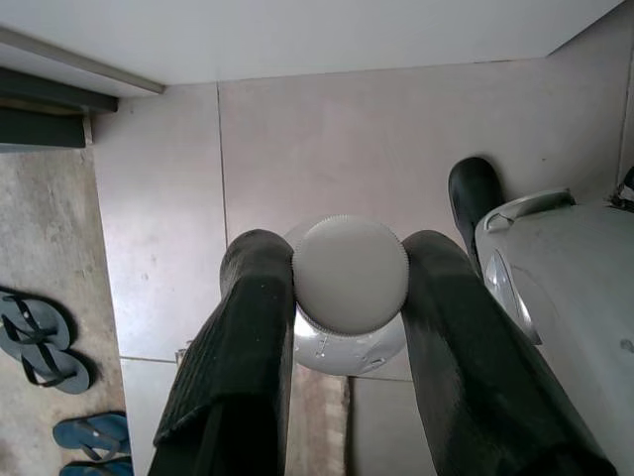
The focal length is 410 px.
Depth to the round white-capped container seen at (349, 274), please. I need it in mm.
86 millimetres

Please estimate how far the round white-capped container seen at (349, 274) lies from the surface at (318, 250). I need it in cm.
0.9 centimetres

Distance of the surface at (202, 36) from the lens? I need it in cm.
42.8 centimetres

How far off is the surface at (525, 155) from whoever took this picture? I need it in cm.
57.7 centimetres

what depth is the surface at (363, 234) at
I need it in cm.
9.0 centimetres

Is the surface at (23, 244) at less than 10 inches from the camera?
no

